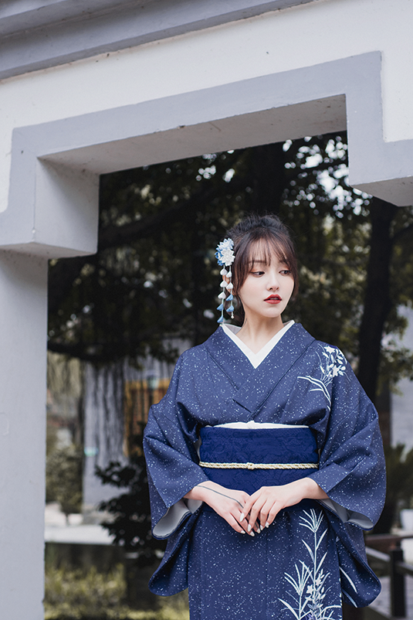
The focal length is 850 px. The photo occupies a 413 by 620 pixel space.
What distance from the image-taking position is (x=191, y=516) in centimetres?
245

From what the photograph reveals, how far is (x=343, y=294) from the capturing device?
697 centimetres

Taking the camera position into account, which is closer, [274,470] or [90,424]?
[274,470]

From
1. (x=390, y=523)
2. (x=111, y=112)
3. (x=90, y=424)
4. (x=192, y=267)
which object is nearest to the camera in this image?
(x=111, y=112)

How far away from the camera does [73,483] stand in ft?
49.4

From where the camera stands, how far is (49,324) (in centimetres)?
650

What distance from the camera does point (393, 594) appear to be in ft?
25.7

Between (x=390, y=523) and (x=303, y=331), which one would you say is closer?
(x=303, y=331)

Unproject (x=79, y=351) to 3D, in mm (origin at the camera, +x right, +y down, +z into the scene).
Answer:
(-952, 311, 6374)

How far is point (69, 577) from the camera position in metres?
9.96

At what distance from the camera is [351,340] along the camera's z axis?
6.99 meters

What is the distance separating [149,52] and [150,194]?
10.7 ft

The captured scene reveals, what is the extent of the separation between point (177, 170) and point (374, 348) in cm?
187

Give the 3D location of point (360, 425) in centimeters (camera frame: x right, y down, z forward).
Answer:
(44, 33, 238)

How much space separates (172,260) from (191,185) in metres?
0.70

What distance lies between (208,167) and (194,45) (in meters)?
2.93

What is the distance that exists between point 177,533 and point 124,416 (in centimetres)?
370

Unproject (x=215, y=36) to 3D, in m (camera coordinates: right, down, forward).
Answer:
(0.03, -0.94, 2.93)

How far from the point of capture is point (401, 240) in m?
6.73

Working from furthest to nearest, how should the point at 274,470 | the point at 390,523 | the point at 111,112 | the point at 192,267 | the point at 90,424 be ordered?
the point at 90,424 > the point at 390,523 > the point at 192,267 > the point at 111,112 > the point at 274,470

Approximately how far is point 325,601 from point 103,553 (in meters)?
8.72

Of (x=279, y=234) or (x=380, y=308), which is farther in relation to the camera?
(x=380, y=308)

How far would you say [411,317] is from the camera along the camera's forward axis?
1532 cm
